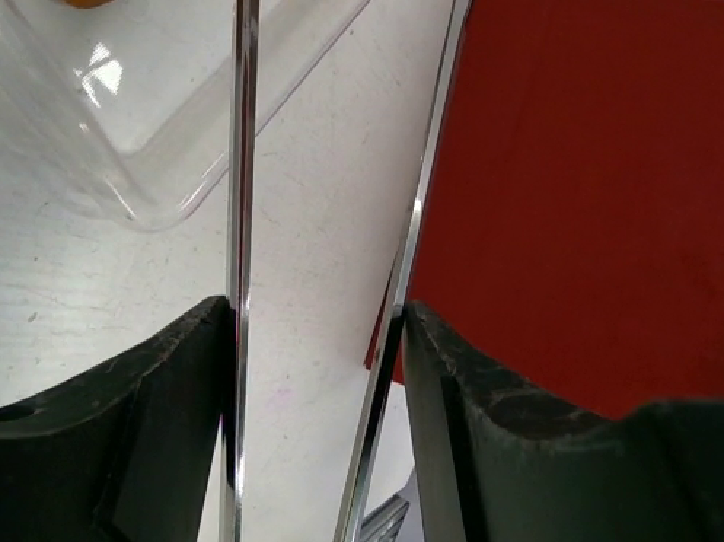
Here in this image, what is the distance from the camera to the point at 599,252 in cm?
38.3

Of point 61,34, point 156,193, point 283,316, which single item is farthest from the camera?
point 283,316

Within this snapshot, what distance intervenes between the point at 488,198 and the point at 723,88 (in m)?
0.152

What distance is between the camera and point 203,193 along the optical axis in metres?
0.221

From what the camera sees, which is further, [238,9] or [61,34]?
[238,9]

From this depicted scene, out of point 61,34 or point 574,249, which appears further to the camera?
point 574,249

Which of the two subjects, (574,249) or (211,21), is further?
(574,249)

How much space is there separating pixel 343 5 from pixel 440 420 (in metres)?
0.222

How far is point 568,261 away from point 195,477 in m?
0.333

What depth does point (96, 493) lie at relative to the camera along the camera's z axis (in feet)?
0.226

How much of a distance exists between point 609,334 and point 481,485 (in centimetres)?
35.9

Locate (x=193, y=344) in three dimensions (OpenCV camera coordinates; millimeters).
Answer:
(-34, 15, 113)

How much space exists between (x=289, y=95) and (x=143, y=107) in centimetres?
8.1

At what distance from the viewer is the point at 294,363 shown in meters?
0.363

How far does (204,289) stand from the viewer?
0.246 m

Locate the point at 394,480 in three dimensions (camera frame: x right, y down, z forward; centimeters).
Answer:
(4.3, 28.5, 79.3)

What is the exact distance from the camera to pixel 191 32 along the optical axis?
0.184m

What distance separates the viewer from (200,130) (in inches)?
8.11

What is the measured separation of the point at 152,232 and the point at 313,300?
15.8 centimetres

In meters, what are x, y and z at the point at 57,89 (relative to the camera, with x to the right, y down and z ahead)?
(-0.083, -0.050, 0.150)

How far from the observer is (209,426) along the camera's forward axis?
12.5 centimetres

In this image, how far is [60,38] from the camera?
145 mm

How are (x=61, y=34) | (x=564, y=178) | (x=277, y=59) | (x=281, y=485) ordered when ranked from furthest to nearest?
(x=281, y=485)
(x=564, y=178)
(x=277, y=59)
(x=61, y=34)
